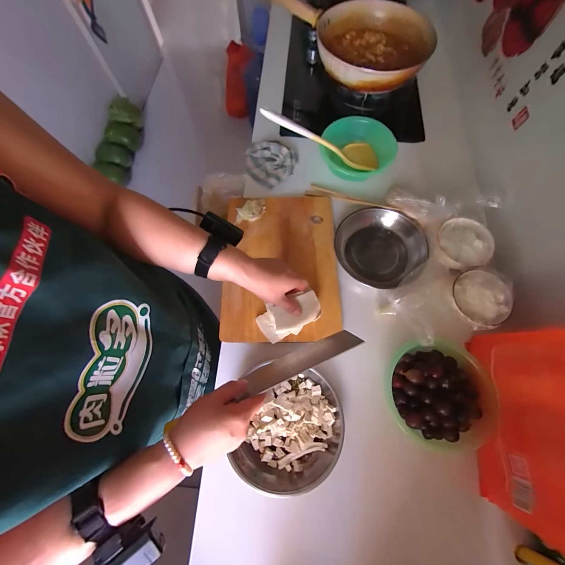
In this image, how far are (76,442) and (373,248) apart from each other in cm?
58.2

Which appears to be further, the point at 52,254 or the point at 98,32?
the point at 98,32

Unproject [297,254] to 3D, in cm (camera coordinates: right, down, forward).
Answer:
(3.2, -6.2, 53.7)

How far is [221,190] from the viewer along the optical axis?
78.9cm

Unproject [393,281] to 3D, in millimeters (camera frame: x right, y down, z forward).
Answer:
(243, -3, 538)

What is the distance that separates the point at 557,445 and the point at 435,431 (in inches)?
5.78

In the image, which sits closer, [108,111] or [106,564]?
[106,564]

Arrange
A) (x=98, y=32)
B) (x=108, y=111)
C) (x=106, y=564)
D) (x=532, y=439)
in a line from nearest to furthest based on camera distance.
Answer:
(x=106, y=564), (x=532, y=439), (x=98, y=32), (x=108, y=111)

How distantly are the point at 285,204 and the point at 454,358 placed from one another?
48.3 cm

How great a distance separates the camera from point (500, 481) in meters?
0.40

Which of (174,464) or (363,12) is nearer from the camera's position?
(174,464)

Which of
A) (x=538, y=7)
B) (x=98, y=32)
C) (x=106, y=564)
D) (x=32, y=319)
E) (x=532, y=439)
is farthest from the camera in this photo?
(x=98, y=32)

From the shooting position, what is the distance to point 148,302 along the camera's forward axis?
33.3cm

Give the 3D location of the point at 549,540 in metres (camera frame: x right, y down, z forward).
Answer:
(0.348, 0.336, 0.319)

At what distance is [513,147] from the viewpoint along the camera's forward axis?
0.57 m

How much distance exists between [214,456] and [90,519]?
0.13m

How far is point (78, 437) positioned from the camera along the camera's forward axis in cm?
24.3

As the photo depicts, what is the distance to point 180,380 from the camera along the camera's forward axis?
420 millimetres

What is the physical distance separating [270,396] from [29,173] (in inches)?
17.64

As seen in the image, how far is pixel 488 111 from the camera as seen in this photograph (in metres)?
0.60

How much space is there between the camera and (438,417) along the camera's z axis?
16.07 inches

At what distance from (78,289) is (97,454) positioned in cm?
17.3

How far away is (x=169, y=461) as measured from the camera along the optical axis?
272 mm
